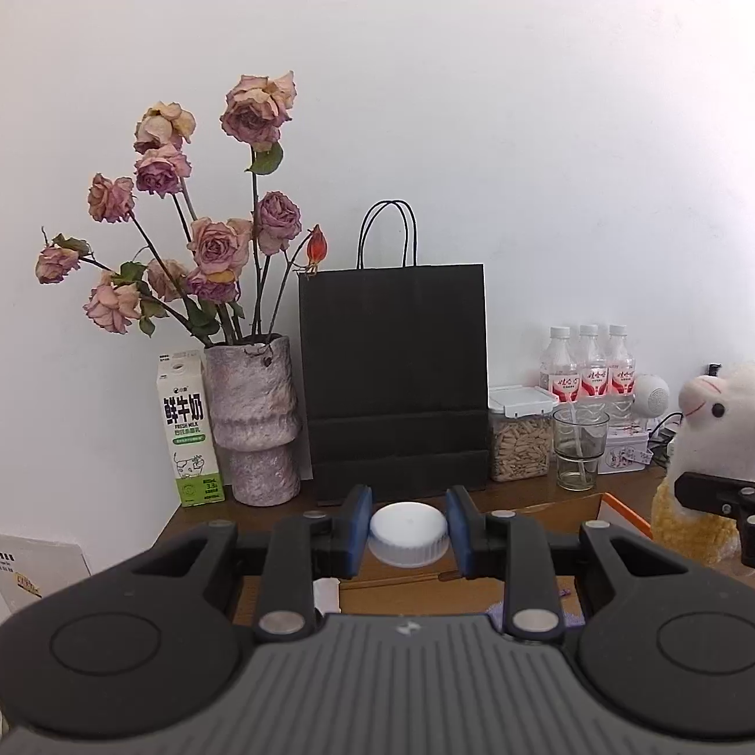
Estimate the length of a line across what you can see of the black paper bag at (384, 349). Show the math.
True size: about 25.0 cm
Endpoints: (302, 353), (486, 346)
Size in pixels = sqrt((486 - 302)^2 + (353 - 346)^2) = 184 px
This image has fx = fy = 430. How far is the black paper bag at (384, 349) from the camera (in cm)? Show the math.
Distance = focal length * true size / size in pixels = 430 * 25.0 / 184 = 58.4 cm
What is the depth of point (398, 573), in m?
0.427
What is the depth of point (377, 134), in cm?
61.5
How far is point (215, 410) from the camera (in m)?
0.568
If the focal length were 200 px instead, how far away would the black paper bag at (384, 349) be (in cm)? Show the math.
Distance = focal length * true size / size in pixels = 200 * 25.0 / 184 = 27.2 cm
